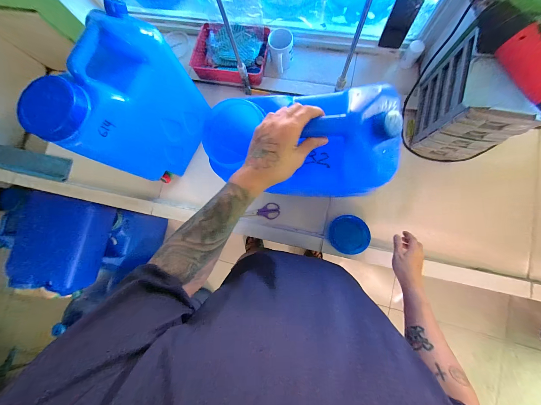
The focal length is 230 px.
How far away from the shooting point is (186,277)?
1.051 ft

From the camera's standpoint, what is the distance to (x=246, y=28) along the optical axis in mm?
797

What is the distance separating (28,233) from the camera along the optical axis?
39.67 inches

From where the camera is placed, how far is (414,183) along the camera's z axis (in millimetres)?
775

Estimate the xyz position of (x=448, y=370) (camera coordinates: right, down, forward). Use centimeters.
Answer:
(28.9, 27.3, 37.1)

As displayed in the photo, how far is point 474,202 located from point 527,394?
1475 mm

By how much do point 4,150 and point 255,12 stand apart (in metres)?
1.11

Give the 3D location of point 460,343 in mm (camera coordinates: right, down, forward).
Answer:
(1044, 778, 1256)

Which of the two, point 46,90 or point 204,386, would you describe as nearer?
point 204,386

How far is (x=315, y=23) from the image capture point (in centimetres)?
79.1

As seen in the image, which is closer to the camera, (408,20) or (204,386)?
(204,386)

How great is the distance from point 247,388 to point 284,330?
0.08m

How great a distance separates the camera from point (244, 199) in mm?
321

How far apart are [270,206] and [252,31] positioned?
2.031 feet

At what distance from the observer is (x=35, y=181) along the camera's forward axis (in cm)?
87.9

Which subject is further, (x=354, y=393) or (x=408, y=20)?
(x=408, y=20)

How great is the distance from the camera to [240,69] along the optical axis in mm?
726

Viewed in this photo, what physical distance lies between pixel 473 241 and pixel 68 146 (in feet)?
3.62

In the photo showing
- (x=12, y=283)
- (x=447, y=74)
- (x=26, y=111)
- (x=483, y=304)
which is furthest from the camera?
(x=483, y=304)

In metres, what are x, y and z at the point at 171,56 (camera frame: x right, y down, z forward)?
(-0.240, -0.354, 0.552)

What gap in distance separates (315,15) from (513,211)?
88.0 centimetres

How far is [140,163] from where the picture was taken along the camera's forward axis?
2.034 feet

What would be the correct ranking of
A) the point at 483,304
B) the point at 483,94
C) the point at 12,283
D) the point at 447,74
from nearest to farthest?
the point at 483,94 < the point at 447,74 < the point at 12,283 < the point at 483,304
